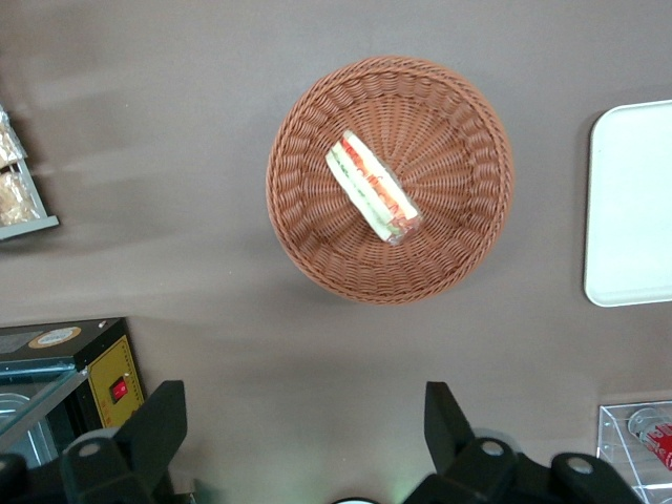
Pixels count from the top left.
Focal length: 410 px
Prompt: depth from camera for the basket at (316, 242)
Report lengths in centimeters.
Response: Around 54.2cm.

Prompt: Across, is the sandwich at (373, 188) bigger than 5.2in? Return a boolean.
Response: False

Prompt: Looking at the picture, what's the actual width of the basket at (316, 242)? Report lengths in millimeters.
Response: Roughly 291mm.

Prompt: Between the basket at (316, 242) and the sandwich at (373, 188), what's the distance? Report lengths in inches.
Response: The distance is about 5.2in.

